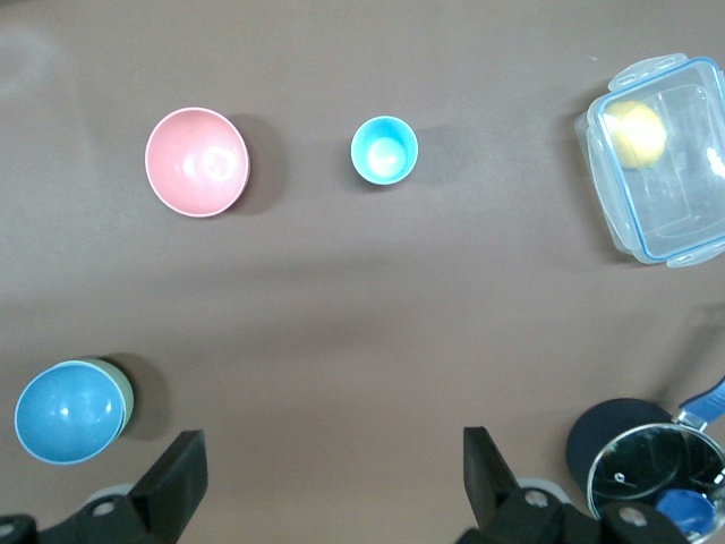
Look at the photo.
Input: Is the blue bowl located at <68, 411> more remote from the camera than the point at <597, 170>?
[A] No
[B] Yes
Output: B
